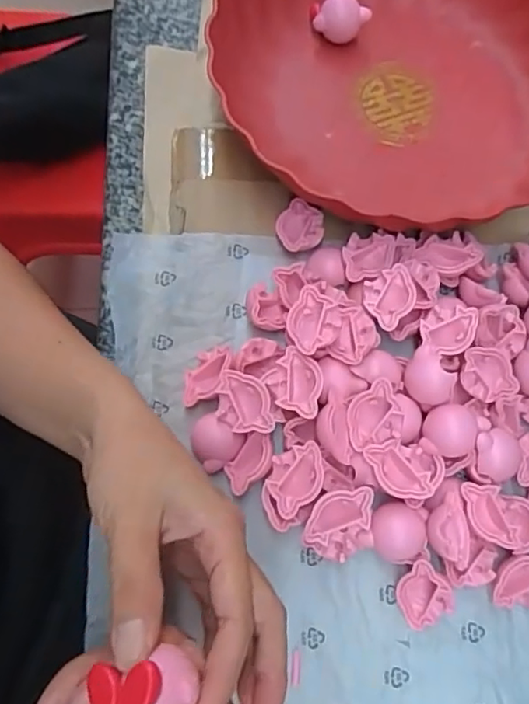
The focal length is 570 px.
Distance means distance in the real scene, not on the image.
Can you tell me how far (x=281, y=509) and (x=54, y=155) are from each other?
50.8 cm

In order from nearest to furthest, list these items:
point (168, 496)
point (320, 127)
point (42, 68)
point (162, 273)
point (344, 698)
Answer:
point (168, 496) < point (344, 698) < point (162, 273) < point (320, 127) < point (42, 68)

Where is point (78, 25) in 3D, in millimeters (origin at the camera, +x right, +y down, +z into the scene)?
(-201, -356, 640)

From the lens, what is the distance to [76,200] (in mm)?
647

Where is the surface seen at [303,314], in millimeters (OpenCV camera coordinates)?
(21, -20, 304)

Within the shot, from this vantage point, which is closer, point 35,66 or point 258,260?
point 258,260

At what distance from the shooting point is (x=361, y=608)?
0.289m

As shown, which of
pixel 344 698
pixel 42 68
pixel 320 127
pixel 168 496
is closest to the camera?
pixel 168 496

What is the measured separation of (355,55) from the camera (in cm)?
40.0

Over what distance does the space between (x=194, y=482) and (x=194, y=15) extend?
13.33 inches

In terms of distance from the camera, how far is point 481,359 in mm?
308

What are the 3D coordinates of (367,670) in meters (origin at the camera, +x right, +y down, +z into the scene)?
(0.052, 0.158, 0.280)

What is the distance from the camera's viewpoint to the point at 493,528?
0.286m

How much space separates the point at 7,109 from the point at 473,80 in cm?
46.0

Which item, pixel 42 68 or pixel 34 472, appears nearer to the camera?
pixel 34 472

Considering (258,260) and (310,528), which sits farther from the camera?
(258,260)

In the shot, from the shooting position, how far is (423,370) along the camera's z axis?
0.969ft

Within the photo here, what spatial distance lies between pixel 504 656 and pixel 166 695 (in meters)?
0.184

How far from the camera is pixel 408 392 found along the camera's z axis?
304 mm

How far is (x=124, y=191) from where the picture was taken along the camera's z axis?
367mm

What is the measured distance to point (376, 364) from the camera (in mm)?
301

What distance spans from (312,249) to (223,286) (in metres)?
0.058

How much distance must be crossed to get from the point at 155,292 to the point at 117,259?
0.035 meters
